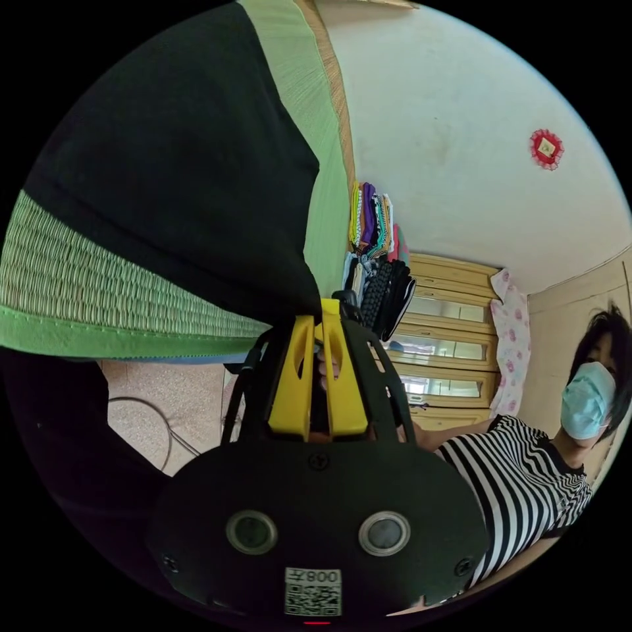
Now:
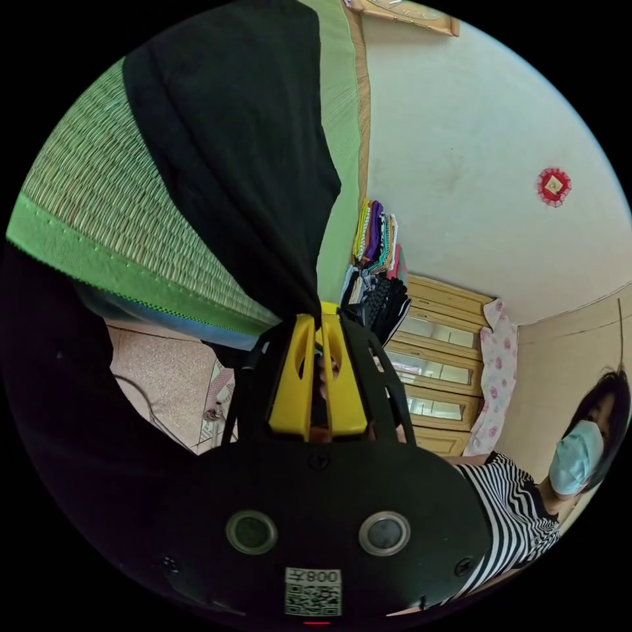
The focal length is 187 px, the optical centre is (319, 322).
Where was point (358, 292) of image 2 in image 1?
[359, 279]
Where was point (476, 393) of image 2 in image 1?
[493, 368]
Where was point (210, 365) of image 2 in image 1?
[220, 372]
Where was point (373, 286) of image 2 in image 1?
[374, 271]
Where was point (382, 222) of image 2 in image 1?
[376, 204]
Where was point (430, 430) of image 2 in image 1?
[449, 410]
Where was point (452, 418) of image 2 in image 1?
[470, 396]
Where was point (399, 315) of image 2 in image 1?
[404, 297]
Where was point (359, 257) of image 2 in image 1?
[357, 242]
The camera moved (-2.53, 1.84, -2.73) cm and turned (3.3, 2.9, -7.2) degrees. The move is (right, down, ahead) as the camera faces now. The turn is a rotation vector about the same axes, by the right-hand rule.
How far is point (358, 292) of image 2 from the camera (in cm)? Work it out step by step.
Match in image 1: (359, 279)
Lens distortion: small
Corrected for the turn = (359, 279) rotated by (-3.3, -2.9, 7.2) degrees = (353, 295)
Parallax in x = 353 - 358 = -5 px, too small to triangulate
Depth by eye ≈ 92.8 cm
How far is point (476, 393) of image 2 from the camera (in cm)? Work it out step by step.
Match in image 1: (493, 368)
Lens distortion: too large to triangulate
Depth by eye ≈ 159.6 cm
